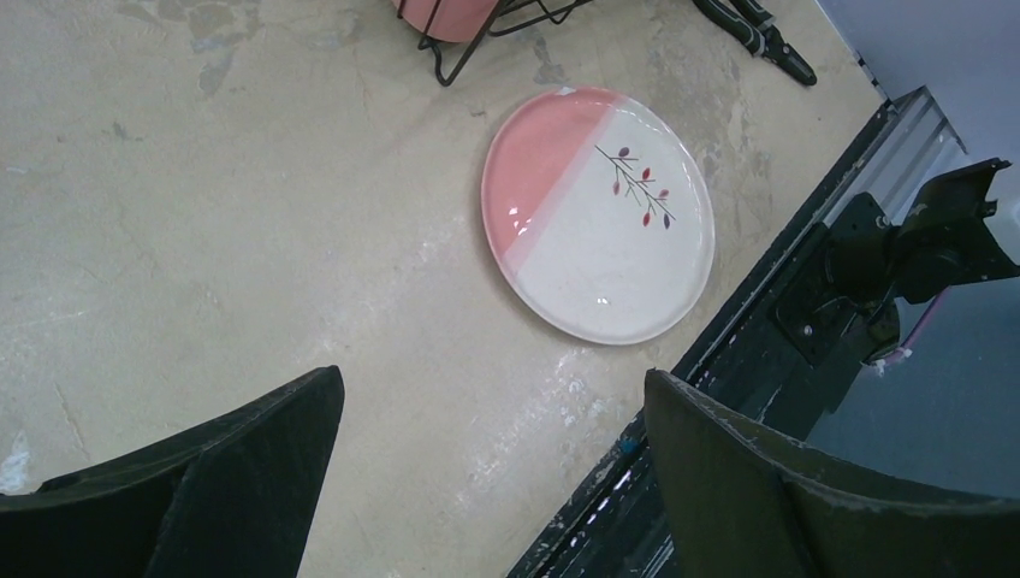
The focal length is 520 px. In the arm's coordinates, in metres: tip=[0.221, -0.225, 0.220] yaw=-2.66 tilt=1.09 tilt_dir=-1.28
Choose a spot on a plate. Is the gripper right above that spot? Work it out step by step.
Plate: pixel (597, 205)
Spot straight below the gripper: (391, 392)
Offset right in the image: about 0.153 m
Offset up in the image: about 0.149 m
Image right, in the arm's axes = (cos(yaw), sin(yaw)) = (cos(-2.66), sin(-2.66)) = (-0.886, -0.463)
Image up, in the arm's axes = (-sin(yaw), cos(yaw)) = (0.463, -0.886)
Move = offset right * image right + offset up * image up = 0.153 * (-0.886, -0.463) + 0.149 * (0.463, -0.886) = (-0.067, -0.203) m
Goal = tip + move = (0.221, -0.225) + (-0.067, -0.203) = (0.154, -0.428) m
Length of the move = sqrt((-0.067)^2 + (-0.203)^2) = 0.214 m
Lined up (within 0.02 m)? 0.214 >= 0.02, so no
